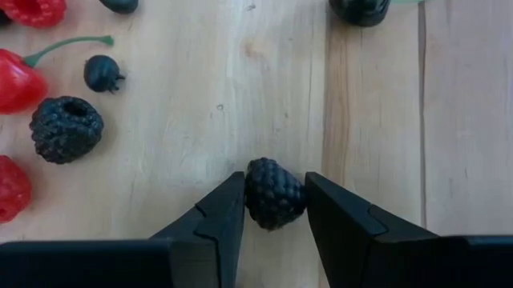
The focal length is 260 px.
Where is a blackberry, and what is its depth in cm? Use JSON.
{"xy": [272, 192], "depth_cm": 9.7}
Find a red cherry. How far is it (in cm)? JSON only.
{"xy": [16, 80], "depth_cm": 9.6}
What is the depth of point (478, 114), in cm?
11.5
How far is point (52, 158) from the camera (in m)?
0.096
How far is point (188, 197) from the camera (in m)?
0.108
